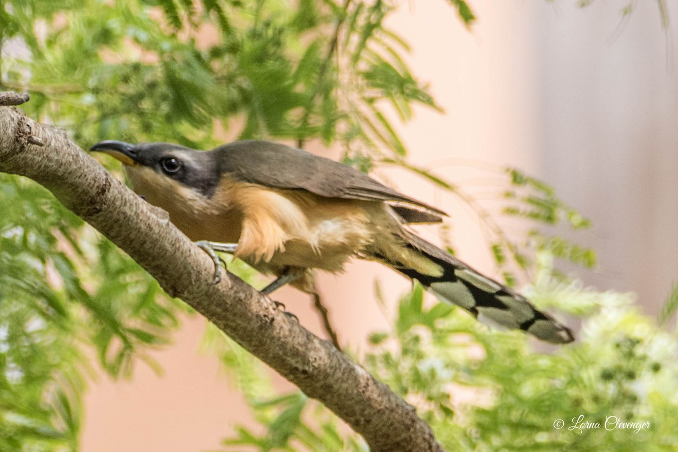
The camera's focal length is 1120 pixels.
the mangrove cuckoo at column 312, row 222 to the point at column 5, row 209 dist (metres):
0.168
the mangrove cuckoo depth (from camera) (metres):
0.640
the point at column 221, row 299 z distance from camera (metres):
0.553
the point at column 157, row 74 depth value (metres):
0.654
